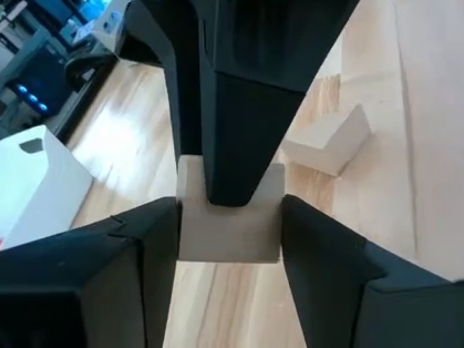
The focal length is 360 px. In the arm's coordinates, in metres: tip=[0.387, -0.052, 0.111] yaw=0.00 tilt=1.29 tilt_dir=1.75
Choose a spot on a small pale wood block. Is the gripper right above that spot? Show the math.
Small pale wood block: pixel (228, 231)
Spot straight below the gripper: (226, 215)
Gap right in the picture: about 0.001 m
Gap up in the picture: about -0.007 m
Picture right, in the arm's axes = (cos(yaw), sin(yaw)) = (cos(0.00), sin(0.00)) = (1.000, 0.000)
Picture up, in the arm's axes = (-sin(yaw), cos(yaw)) = (0.000, 1.000)
Move = gap right * picture right + gap up * picture up = 0.001 * (1.000, 0.000) + (-0.007) * (0.000, 1.000) = (0.001, -0.007) m
Goal = tip + move = (0.387, -0.052) + (0.001, -0.007) = (0.388, -0.059) m
Distance to move = sqrt(0.001^2 + (-0.007)^2) = 0.007 m
Lined up (within 0.02 m)? 0.007 < 0.02, so yes
